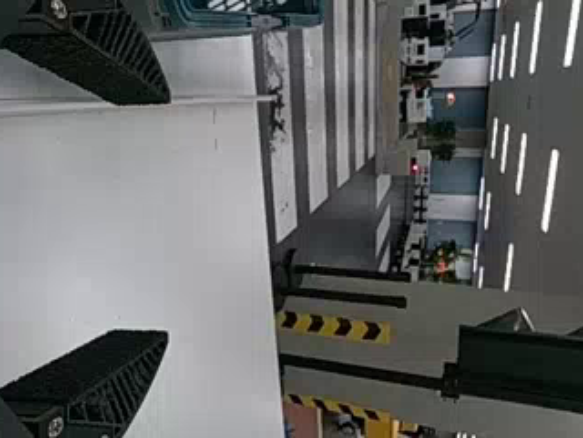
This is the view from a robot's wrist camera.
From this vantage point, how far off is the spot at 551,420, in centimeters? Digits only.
223.3
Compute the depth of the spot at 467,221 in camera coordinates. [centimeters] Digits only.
1330.8
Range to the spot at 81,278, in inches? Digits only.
14.4
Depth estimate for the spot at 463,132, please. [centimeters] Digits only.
1285.4
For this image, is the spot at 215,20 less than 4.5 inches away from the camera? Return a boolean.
false
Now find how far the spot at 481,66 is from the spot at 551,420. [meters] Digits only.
12.581
